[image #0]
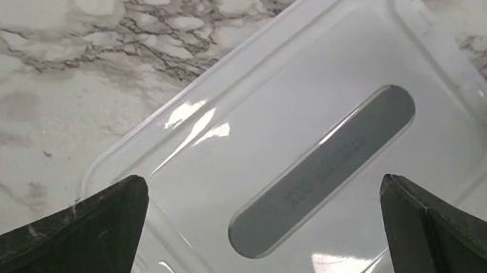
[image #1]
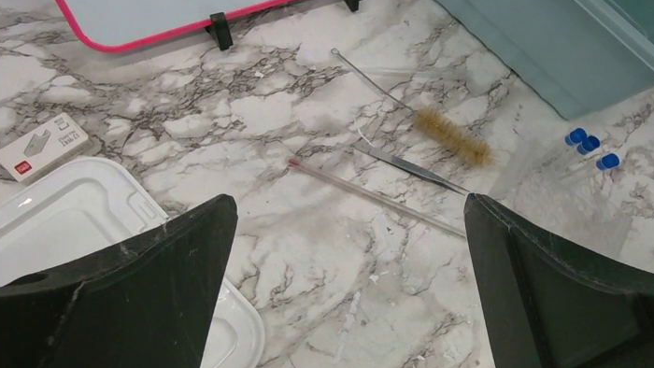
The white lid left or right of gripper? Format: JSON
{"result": "left"}
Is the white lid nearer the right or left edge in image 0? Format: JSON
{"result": "right"}
